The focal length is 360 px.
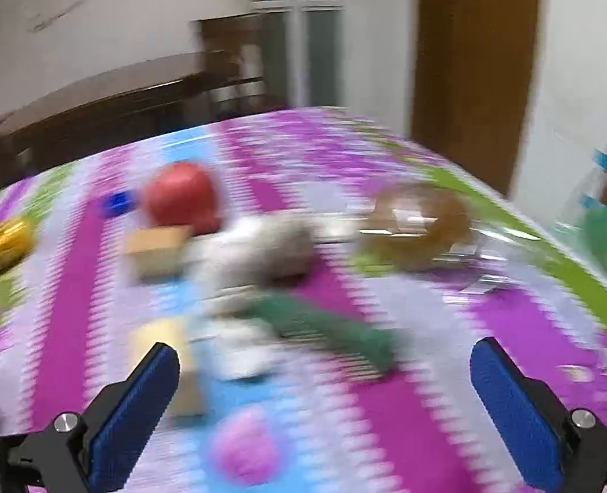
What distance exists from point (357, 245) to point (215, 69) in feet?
4.00

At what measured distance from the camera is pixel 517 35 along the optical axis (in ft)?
4.37

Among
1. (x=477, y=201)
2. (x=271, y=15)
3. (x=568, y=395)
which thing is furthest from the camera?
(x=271, y=15)

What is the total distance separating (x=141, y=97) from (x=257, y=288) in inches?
44.67

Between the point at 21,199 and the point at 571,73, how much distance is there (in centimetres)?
171.9

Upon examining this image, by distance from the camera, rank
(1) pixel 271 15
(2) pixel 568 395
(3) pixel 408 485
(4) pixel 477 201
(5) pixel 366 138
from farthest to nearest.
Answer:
1. (1) pixel 271 15
2. (5) pixel 366 138
3. (4) pixel 477 201
4. (2) pixel 568 395
5. (3) pixel 408 485

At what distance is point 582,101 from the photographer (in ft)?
3.24

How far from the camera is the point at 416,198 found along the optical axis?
0.28m

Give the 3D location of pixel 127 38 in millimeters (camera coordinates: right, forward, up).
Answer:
(-1120, 1769, 1294)

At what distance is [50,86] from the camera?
1.71 meters

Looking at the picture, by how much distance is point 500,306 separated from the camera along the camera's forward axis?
233mm

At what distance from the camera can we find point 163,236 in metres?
0.28

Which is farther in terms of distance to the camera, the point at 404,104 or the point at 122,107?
the point at 404,104

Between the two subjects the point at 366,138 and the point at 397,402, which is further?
the point at 366,138

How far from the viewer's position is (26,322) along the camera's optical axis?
0.24 m

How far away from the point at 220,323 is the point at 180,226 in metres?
0.10

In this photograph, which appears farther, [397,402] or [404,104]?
[404,104]

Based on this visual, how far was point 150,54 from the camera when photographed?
188.3cm

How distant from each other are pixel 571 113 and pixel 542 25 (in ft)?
1.31

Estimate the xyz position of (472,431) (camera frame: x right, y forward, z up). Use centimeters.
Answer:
(9.1, 16.1, -10.2)

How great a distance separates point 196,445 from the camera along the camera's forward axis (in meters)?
0.17

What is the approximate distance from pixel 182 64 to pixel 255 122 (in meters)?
1.19

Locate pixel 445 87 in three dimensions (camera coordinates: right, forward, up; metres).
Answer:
(0.901, 2.008, 1.029)
